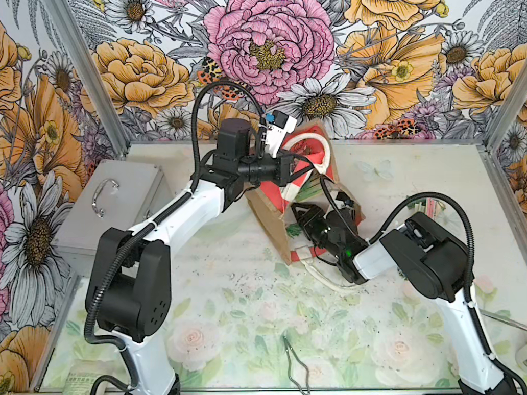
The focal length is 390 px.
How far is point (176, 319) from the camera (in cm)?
88.4
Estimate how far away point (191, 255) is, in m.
0.97
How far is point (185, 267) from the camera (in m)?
0.96
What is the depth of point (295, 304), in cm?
90.5
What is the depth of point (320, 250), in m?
0.93
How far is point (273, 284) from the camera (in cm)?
93.5
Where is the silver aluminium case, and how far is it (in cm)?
(137, 191), 91.4 cm
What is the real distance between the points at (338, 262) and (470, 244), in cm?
33.1
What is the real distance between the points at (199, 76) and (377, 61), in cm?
49.5
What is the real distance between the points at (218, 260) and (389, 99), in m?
0.67
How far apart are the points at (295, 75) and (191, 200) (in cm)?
60.3
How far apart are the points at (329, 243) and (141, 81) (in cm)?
69.6
